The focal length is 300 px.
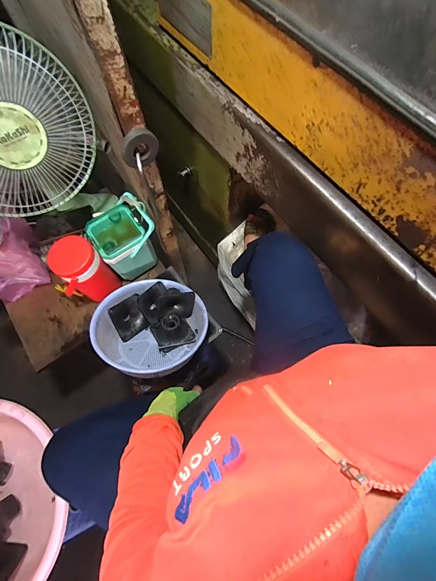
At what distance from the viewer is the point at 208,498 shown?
228 mm

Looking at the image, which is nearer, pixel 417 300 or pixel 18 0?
pixel 417 300

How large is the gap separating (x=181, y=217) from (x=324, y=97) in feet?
3.26

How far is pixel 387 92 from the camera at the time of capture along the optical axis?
0.34 m

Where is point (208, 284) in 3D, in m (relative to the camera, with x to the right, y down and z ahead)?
(-0.046, -0.028, 1.387)

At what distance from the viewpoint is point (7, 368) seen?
51.62 inches

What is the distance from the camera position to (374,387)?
24.5 cm

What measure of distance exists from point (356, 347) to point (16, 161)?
0.68 metres

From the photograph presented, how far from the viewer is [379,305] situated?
1.774 feet

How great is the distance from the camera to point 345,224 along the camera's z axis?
498mm

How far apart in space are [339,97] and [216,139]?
0.35 meters

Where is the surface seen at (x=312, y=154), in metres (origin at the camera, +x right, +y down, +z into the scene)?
(0.156, -0.226, 0.499)

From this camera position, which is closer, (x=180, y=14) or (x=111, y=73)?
(x=111, y=73)

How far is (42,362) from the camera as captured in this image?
812mm

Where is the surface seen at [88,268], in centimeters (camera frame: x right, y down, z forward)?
(-31.1, -5.3, 72.2)

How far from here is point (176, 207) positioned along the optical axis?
4.392 feet

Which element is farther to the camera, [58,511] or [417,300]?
[58,511]

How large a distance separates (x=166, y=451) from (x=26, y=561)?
52.3 cm

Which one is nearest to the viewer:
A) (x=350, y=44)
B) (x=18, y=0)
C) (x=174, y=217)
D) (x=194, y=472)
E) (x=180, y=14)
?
(x=194, y=472)

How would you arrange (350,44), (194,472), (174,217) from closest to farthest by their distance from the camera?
(194,472) < (350,44) < (174,217)

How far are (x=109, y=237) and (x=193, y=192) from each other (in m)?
0.41

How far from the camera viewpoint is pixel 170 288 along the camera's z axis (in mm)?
783

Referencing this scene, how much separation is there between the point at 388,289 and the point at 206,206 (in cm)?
68.7
